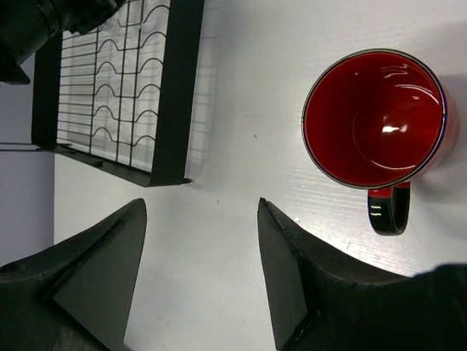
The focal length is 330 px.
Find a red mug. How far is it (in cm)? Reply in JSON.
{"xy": [381, 121], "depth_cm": 27.4}
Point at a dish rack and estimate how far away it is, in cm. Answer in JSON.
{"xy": [114, 87], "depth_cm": 53.3}
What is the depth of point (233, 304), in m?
0.398
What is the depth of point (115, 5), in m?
0.347
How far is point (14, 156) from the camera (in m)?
0.722
